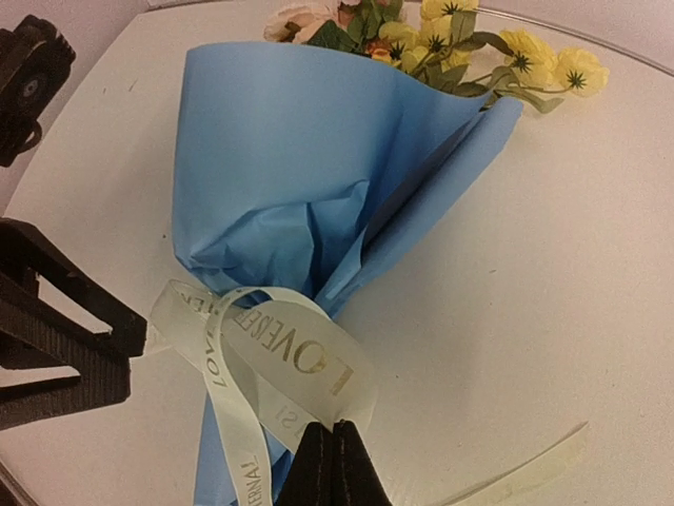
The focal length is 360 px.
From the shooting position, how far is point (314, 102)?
0.555 ft

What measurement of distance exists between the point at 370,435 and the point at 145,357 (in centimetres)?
19.2

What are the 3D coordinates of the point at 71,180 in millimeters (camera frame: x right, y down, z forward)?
(-321, -90, 367)

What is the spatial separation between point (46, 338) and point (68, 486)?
0.311 meters

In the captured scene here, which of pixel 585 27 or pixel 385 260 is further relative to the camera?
pixel 585 27

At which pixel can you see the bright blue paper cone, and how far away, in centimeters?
(305, 169), 18.1 centimeters

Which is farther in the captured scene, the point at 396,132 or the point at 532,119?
the point at 532,119

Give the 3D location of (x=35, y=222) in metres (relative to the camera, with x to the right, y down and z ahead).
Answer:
(-0.377, -0.039, 0.358)

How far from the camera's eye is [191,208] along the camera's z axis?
201 mm

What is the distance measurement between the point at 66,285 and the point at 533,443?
289 mm

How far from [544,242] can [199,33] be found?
493mm

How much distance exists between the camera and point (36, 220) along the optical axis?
14.14 inches

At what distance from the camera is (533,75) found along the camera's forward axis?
10.94 inches

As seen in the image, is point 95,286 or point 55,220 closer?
point 95,286

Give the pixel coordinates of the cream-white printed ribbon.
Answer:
(284, 343)

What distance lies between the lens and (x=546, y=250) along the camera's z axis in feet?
0.813

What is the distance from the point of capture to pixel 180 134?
0.651ft

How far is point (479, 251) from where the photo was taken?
10.12 inches

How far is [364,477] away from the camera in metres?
0.065
